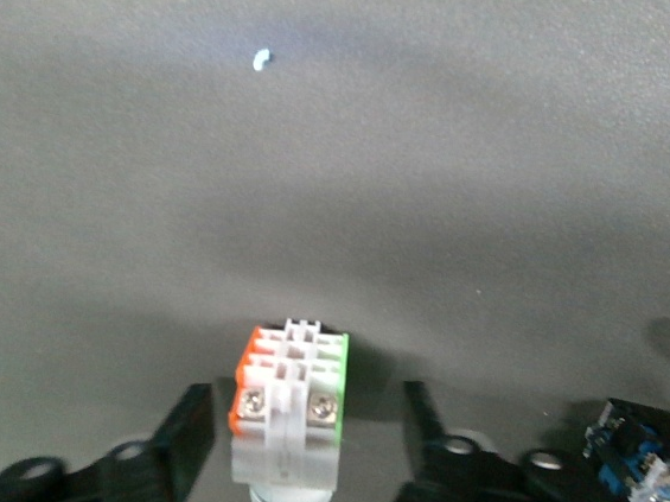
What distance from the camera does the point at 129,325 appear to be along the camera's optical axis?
0.15 meters

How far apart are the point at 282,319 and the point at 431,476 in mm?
69

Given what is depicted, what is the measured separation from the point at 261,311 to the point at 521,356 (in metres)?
0.09

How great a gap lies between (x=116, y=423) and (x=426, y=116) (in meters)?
0.15

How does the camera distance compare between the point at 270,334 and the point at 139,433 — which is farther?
the point at 139,433

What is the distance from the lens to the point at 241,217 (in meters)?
0.14

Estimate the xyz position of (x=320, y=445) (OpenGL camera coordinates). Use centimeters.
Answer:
(-0.4, -5.0, -11.9)

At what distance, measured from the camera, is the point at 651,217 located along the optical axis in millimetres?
130

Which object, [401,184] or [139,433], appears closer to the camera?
[401,184]

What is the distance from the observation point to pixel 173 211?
139 mm

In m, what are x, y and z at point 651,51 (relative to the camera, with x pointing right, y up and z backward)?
(0.081, 0.051, -0.116)

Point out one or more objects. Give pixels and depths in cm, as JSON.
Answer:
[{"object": "white green-faced button", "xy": [289, 399], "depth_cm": 11.8}]

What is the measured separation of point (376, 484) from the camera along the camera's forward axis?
172 millimetres

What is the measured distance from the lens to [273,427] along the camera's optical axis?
11.6 centimetres

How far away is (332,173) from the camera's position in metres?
0.13

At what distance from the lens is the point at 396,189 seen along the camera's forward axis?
13.3 centimetres
